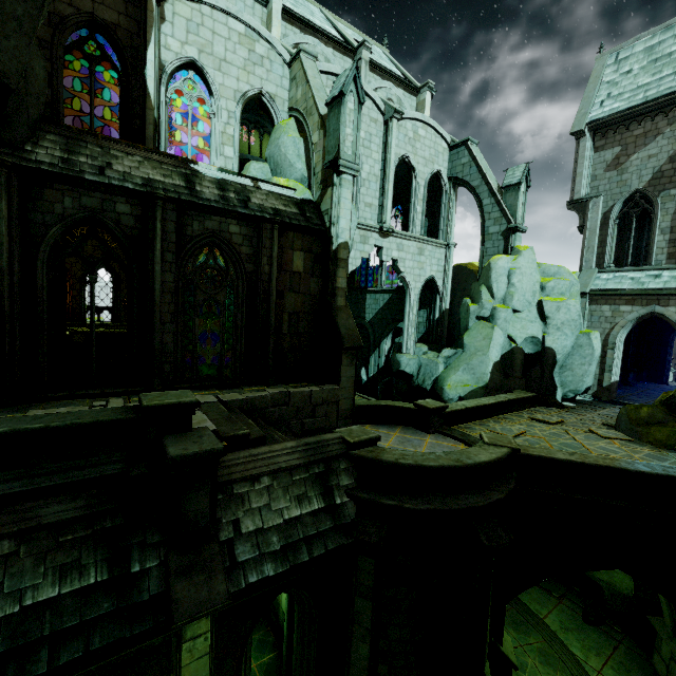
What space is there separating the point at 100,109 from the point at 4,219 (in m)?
20.1

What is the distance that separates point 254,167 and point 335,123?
4392mm

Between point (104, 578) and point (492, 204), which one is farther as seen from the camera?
point (492, 204)

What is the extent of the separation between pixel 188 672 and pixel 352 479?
175 inches

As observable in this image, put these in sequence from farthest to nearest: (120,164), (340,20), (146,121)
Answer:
(340,20)
(146,121)
(120,164)

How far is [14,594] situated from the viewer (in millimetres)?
4742

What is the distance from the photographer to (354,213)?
17.2 meters

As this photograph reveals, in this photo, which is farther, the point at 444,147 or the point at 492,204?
the point at 444,147

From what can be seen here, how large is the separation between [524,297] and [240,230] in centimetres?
1498

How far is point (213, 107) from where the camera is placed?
1405cm

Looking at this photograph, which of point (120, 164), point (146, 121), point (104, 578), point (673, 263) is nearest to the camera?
point (104, 578)

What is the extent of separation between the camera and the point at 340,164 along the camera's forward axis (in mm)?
12055

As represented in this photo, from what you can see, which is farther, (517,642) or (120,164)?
(517,642)

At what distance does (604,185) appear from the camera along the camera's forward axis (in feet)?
65.2

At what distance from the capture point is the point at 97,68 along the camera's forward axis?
21.7 m

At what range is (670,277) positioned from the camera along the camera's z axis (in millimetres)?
17188

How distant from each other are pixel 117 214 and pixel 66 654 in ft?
30.4

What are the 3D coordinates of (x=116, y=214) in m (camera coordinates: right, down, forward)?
(-6.04, -3.36, 9.23)

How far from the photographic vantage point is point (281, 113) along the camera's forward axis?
51.0ft

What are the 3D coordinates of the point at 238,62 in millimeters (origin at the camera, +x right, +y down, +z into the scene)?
(-4213, -11613, 14266)

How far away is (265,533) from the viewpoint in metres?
6.68

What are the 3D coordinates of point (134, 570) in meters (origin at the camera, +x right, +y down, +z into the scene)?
(-3.29, 3.77, 5.47)

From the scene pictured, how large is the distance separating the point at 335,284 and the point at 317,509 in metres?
7.80
